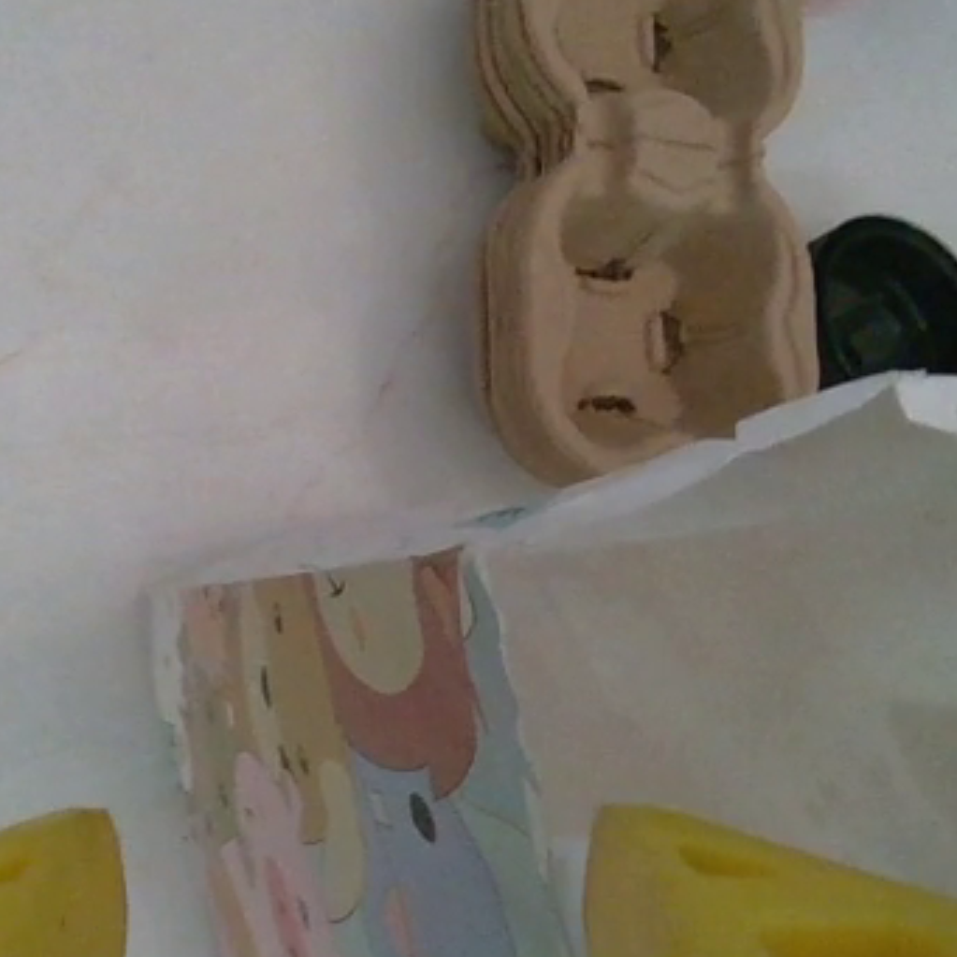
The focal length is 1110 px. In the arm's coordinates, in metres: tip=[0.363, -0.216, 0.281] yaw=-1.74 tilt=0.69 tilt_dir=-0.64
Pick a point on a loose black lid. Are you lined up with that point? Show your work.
Loose black lid: at (896, 301)
Spot straight below the gripper: (57, 697)
Error right in the picture ≈ 0.314 m
Error up in the picture ≈ 0.142 m
Picture right, in the arm's axes = (cos(yaw), sin(yaw)) = (cos(-1.74), sin(-1.74)) = (-0.168, -0.986)
Picture up, in the arm's axes = (-sin(yaw), cos(yaw)) = (0.986, -0.168)
Move = error right × picture right + error up × picture up = 0.314 × (-0.168, -0.986) + 0.142 × (0.986, -0.168) = (0.087, -0.333) m
New position = tip + move = (0.363, -0.216) + (0.087, -0.333) = (0.450, -0.549) m
Distance to move = √(0.087² + (-0.333)²) = 0.344 m
Lined up (within 0.02 m)? 0.344 ≥ 0.02, so no
